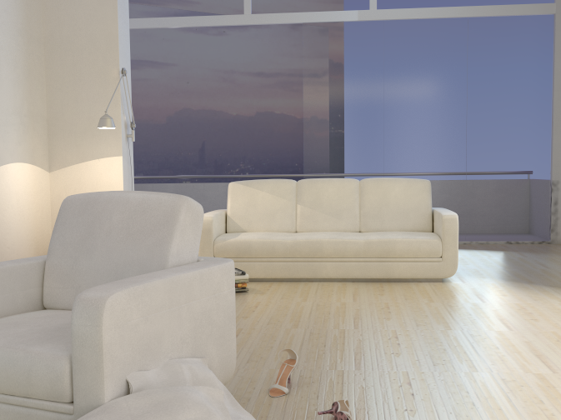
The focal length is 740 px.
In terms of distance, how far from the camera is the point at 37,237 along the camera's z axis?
21.8 ft

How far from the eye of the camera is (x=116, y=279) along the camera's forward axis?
113 inches

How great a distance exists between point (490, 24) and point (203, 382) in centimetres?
754

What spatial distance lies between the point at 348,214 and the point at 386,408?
3.88 m

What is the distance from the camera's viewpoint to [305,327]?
14.4ft

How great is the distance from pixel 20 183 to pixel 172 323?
4.24 metres

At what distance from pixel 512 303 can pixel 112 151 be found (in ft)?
12.5

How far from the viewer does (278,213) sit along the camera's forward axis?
22.1 feet

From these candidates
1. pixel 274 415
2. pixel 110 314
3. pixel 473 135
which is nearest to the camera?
pixel 110 314

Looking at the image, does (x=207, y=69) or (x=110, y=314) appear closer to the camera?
(x=110, y=314)

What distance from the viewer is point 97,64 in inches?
269

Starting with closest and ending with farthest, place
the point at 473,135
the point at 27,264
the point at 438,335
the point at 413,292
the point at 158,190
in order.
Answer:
the point at 27,264 → the point at 438,335 → the point at 413,292 → the point at 473,135 → the point at 158,190

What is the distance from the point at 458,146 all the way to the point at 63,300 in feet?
22.8

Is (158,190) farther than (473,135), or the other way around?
(158,190)

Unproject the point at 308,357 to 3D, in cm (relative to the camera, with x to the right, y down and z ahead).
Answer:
(14, 74, 367)

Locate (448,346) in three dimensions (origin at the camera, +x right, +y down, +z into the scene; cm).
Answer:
(88, 72, 388)

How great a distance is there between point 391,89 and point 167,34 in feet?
20.5

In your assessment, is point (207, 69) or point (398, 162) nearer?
point (398, 162)

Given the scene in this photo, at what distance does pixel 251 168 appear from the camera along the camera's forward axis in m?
15.2

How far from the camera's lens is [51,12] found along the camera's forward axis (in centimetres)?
684

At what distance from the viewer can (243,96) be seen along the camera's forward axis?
15.0 meters

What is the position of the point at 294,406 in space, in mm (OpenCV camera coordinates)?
(56, 781, 2911)

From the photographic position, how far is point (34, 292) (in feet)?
9.89
